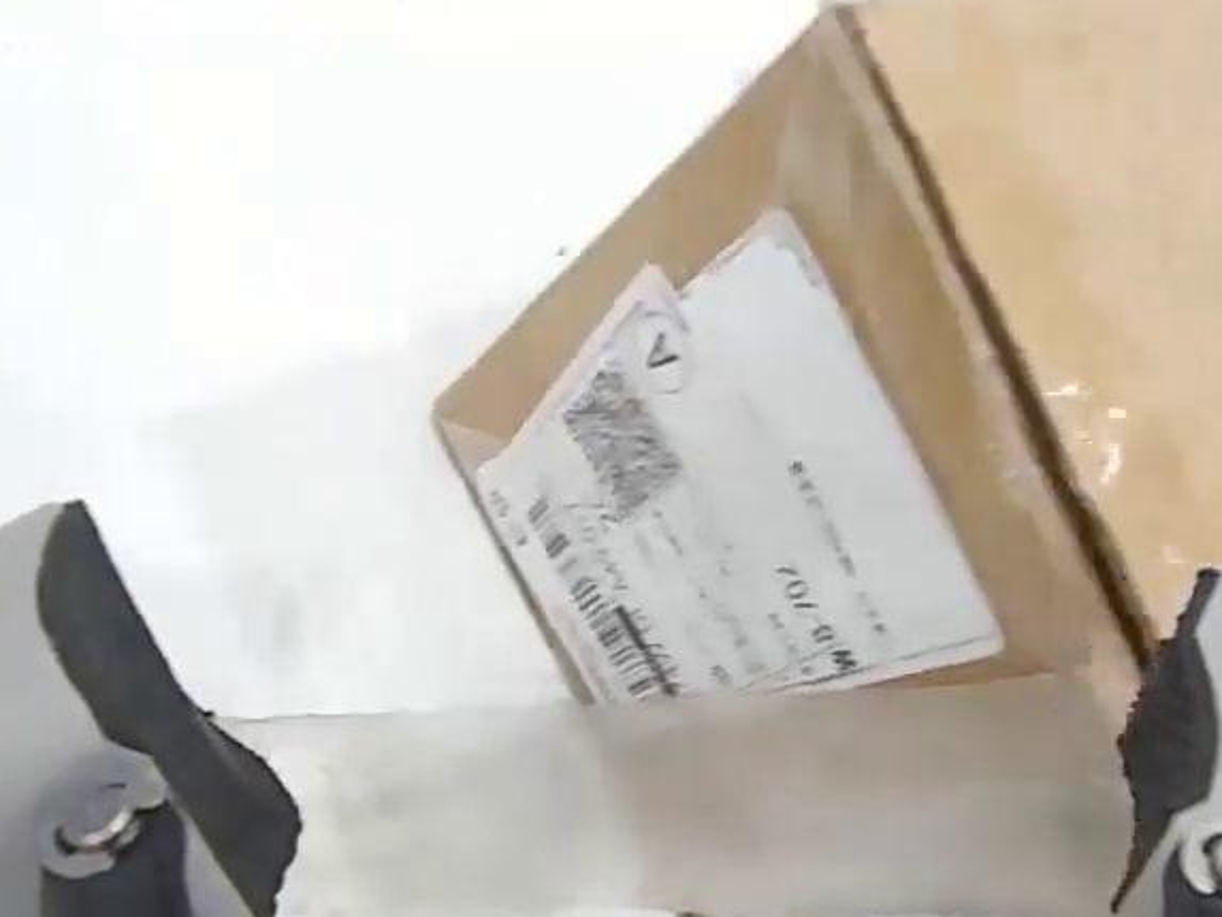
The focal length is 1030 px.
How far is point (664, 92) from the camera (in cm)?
33.7
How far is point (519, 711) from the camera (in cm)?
25.6
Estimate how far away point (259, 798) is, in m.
0.10
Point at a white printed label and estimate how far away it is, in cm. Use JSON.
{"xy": [743, 515], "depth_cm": 18.9}
